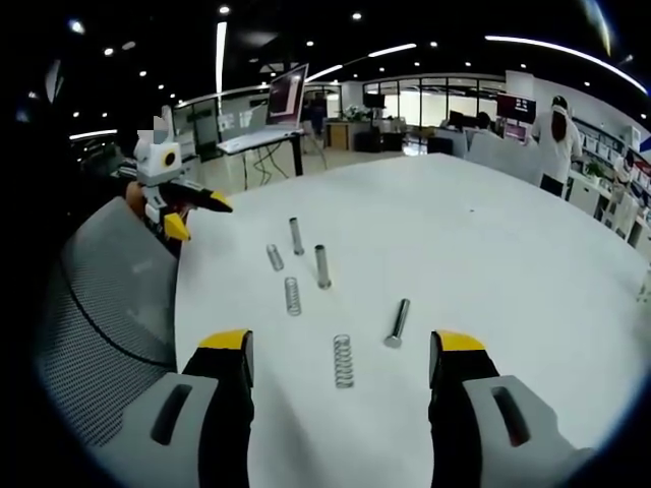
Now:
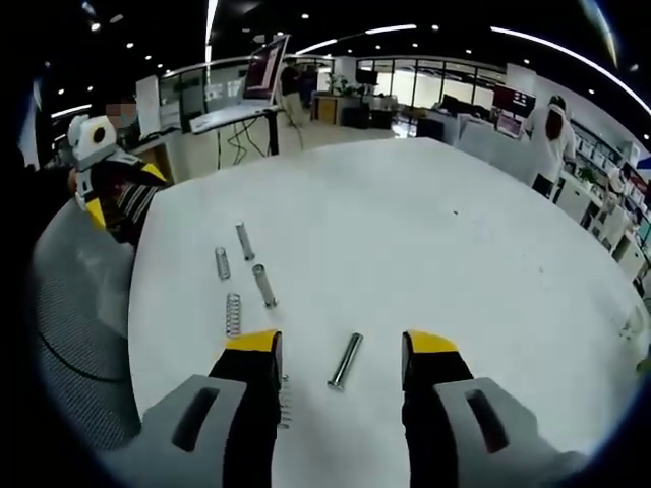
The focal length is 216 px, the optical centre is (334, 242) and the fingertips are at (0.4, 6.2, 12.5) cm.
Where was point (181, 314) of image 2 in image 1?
[238, 299]
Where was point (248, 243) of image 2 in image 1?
[299, 238]
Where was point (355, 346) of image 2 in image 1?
[403, 309]
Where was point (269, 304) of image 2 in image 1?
[323, 285]
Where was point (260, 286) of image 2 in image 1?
[319, 266]
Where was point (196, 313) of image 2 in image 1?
[254, 297]
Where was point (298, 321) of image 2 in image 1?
[350, 296]
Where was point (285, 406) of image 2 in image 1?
[348, 365]
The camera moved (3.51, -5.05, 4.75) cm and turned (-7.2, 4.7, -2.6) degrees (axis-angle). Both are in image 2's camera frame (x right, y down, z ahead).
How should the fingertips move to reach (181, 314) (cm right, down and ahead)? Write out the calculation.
In image 1: (238, 299)
Lens distortion: too large to triangulate
Estimated depth: about 20.3 cm
Right of the camera: about -18.5 cm
Down from the camera: about 8.8 cm
Offset = (right, down, depth) - fingertips = (-18.5, 8.8, 20.3) - (0.4, 6.2, 12.5) = (-18.9, 2.6, 7.8) cm
Is that point where the fingertips would close? no
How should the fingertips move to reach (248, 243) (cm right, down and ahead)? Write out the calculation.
In image 1: (299, 238)
Lens distortion: small
With the camera's turn undone = (299, 238) rotated by (7.2, -4.7, 2.6) degrees = (281, 208)
Shift in y = 208 - 243 = -35 px
Pixels from centre = 208 - 242 = -34 px
Depth = (focal length * move down - pixels from centre * move ahead) / shift = (216 * (-5.05) - (-34) * 4.75) / (-35) = (-1090.8 - (-161.5)) / (-35) = -929.3 / (-35) = 26.6 cm
Right of the camera: about -11.1 cm
Down from the camera: about 0.2 cm
Offset = (right, down, depth) - fingertips = (-11.1, 0.2, 26.6) - (0.4, 6.2, 12.5) = (-11.5, -6.0, 14.1) cm
Is that point where the fingertips would close? no
